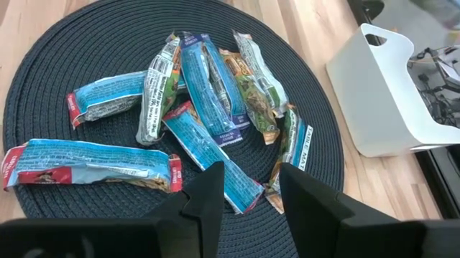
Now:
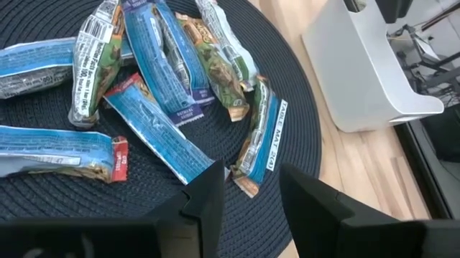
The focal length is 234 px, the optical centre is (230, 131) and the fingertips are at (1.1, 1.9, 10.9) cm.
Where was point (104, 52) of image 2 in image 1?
[167, 85]
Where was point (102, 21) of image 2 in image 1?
[165, 59]
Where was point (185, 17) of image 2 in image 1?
[226, 52]
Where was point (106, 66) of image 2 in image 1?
[168, 96]
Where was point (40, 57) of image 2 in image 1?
[119, 89]
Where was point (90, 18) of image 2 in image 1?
[157, 58]
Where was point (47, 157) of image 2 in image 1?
[125, 169]
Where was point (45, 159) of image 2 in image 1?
[123, 171]
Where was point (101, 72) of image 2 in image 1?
[165, 101]
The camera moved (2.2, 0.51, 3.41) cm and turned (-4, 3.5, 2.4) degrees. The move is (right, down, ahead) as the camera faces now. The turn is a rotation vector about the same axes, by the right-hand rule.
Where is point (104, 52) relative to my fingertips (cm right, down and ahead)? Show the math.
Same point in image 1: (167, 85)
Lens distortion: small
With the camera's turn undone = (167, 85) rotated by (4, -3.5, -2.4) degrees = (148, 70)
Shift in x = 148 - 104 = 44 px
Pixels from centre = 148 - 230 = -82 px
Depth = (focal length · move right - pixels from centre · move ahead) / shift = (234 · 2.2 - (-82) · 3.41) / 44 = (514.8 - (-279.62)) / 44 = 794.42 / 44 = 18.1 cm
Right of the camera = (x - centre x) · depth / focal length = (104 - 230) · 18.1 / 234 = -9.7 cm
Down from the camera = (y - centre y) · depth / focal length = (52 - 131) · 18.1 / 234 = -6.1 cm
From the fingertips = (right, down, depth) - fingertips = (-9.7, -6.1, 18.1) - (1.1, 1.9, 10.9) = (-10.8, -8.0, 7.2) cm
Between the fingers? no
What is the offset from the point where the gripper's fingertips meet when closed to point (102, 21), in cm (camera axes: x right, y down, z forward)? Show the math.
Same point in image 1: (165, 59)
Lens distortion: small
With the camera's turn undone = (165, 59) rotated by (4, -3.5, -2.4) degrees = (144, 42)
Shift in x = 144 - 102 = 42 px
Pixels from centre = 144 - 230 = -86 px
Depth = (focal length · move right - pixels from centre · move ahead) / shift = (234 · 2.2 - (-86) · 3.41) / 42 = (514.8 - (-293.26)) / 42 = 808.06 / 42 = 19.2 cm
Right of the camera ≈ -10.6 cm
Down from the camera ≈ -9.2 cm
From the fingertips = (right, down, depth) - fingertips = (-10.6, -9.2, 19.2) - (1.1, 1.9, 10.9) = (-11.7, -11.1, 8.3) cm
Between the fingers? no
